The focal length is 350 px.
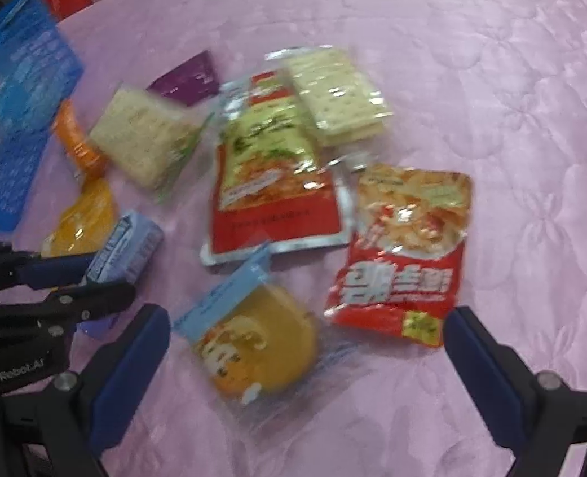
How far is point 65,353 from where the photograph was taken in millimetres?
119

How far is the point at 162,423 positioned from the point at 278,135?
18.1 cm

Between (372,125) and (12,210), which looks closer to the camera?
(372,125)

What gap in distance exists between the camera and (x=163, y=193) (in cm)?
21.3

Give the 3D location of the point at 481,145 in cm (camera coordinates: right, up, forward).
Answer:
(10.7, 5.1, 17.0)

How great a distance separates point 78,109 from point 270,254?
26.6 centimetres

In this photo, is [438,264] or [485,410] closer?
[485,410]

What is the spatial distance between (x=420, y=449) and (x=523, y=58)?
0.25 metres

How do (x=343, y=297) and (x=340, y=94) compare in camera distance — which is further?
(x=340, y=94)

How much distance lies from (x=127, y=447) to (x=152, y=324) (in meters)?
0.14

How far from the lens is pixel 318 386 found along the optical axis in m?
0.15

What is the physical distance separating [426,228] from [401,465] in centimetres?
11.9

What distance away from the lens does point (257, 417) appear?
6.18 inches

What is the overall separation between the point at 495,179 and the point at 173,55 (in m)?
0.27

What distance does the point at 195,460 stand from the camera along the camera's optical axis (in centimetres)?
15.6

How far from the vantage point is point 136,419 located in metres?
0.17

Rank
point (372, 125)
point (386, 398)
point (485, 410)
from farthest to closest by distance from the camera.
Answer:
point (372, 125) → point (386, 398) → point (485, 410)

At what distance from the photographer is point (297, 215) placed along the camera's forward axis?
18.0 cm

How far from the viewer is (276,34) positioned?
0.24 m

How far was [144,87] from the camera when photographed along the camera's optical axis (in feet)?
0.85

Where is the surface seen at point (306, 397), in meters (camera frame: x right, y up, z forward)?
(0.006, -0.077, 0.155)

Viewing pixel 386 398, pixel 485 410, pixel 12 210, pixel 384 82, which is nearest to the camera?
pixel 485 410

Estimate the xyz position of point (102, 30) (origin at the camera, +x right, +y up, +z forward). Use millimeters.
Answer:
(-246, 255, 329)
